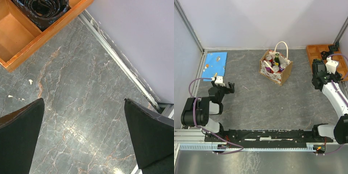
far object the point at (170,27) vs the point at (103,168)	the point at (103,168)
the point at (76,121) distance from lens	0.311 m
closer to camera (the orange tray seen at (47,36) vs the point at (160,60))	the orange tray seen at (47,36)
the point at (59,71) distance from lens	0.309 m
the point at (148,144) camera depth	0.094 m
measured depth of the point at (36,58)	0.294 m
the orange tray seen at (47,36) distance from the point at (76,121)	0.186 m
the point at (103,168) ↔ the point at (160,60) distance	0.290 m
